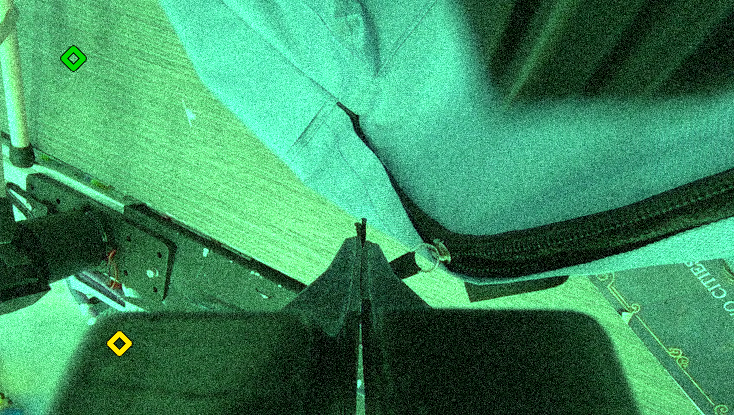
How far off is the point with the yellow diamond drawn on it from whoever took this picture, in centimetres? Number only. 3.3
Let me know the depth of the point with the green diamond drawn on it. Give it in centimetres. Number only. 35.1
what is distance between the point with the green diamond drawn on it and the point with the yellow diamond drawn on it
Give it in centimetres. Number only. 43.8
